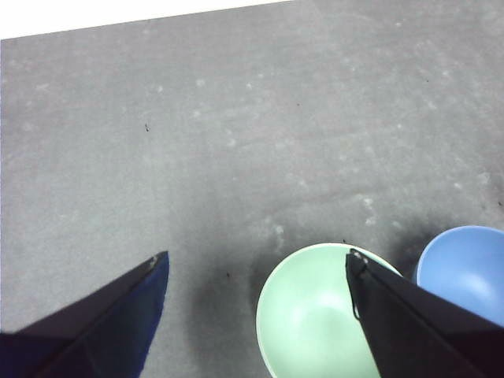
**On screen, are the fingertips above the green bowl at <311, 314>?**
Yes.

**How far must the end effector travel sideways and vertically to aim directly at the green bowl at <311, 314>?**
Right by 5.7 centimetres, then down by 18.9 centimetres.

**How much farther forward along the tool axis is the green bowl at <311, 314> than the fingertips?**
19.9 centimetres.

